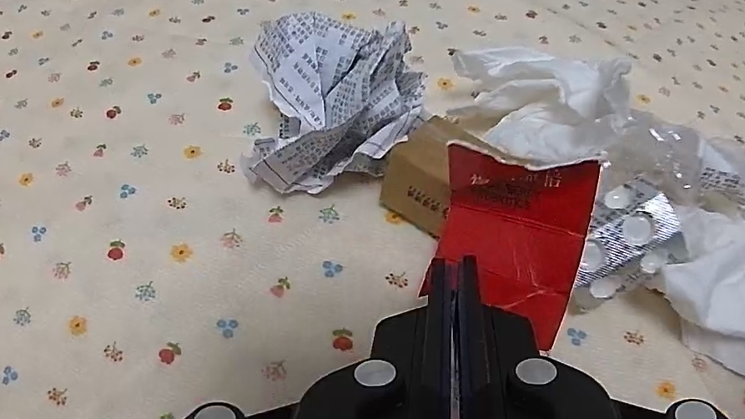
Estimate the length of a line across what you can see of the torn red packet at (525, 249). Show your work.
Real size ≈ 4.7 cm
Edges: (440, 239), (580, 257)
Size in the image = √((580 − 440)² + (257 − 239)²) = 141 px
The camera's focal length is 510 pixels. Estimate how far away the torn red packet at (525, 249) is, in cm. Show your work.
Distance = focal length × real size ÷ size in the image = 510 × 4.7 ÷ 141 = 17.0 cm
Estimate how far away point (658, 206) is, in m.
0.158
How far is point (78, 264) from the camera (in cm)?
14.7
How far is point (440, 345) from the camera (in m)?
0.089
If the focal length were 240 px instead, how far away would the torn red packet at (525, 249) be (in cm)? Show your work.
Distance = focal length × real size ÷ size in the image = 240 × 4.7 ÷ 141 = 8.0 cm
